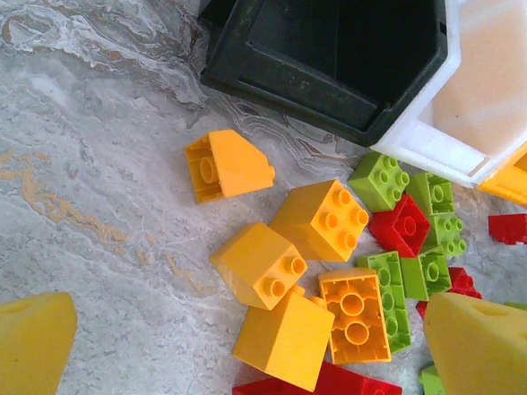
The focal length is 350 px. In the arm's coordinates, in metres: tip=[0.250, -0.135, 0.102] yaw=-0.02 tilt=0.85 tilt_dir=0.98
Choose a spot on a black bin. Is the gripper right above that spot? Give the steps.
Black bin: at (334, 46)
Going straight down, the gripper lands at: (150, 291)
Error right in the image ≈ 0.125 m
Error up in the image ≈ 0.172 m
Image right, in the arm's axes = (cos(yaw), sin(yaw)) = (cos(-0.02), sin(-0.02)) = (1.000, -0.020)
Image up, in the arm's axes = (-sin(yaw), cos(yaw)) = (0.020, 1.000)
Move = error right * image right + error up * image up = 0.125 * (1.000, -0.020) + 0.172 * (0.020, 1.000) = (0.128, 0.169) m
Goal = tip + move = (0.250, -0.135) + (0.128, 0.169) = (0.378, 0.034) m
Distance to move = sqrt(0.128^2 + 0.169^2) = 0.212 m
Lined up (within 0.02 m)? 0.212 >= 0.02, so no
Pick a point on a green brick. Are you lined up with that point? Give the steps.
Green brick: at (384, 262)
Going straight down, the gripper lands at: (150, 291)
Error right in the image ≈ 0.161 m
Error up in the image ≈ 0.014 m
Image right, in the arm's axes = (cos(yaw), sin(yaw)) = (cos(-0.02), sin(-0.02)) = (1.000, -0.020)
Image up, in the arm's axes = (-sin(yaw), cos(yaw)) = (0.020, 1.000)
Move = error right * image right + error up * image up = 0.161 * (1.000, -0.020) + 0.014 * (0.020, 1.000) = (0.161, 0.011) m
Goal = tip + move = (0.250, -0.135) + (0.161, 0.011) = (0.411, -0.124) m
Distance to move = sqrt(0.161^2 + 0.011^2) = 0.161 m
Lined up (within 0.02 m)? 0.161 >= 0.02, so no
